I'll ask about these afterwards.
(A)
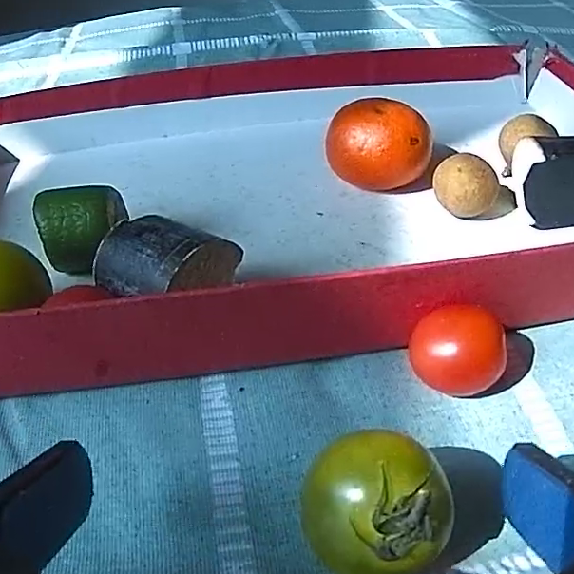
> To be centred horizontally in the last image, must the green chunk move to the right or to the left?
right
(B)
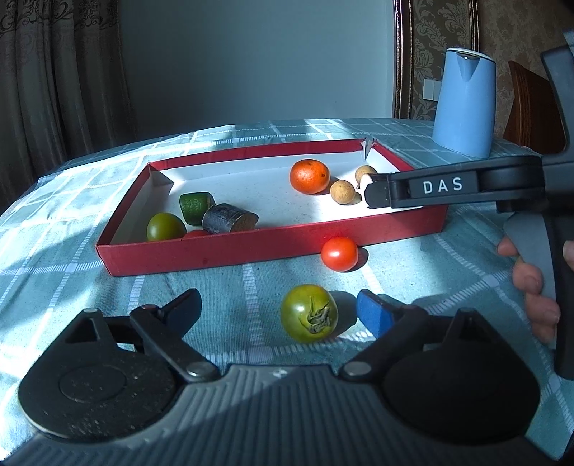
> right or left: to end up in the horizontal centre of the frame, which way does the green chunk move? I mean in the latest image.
right
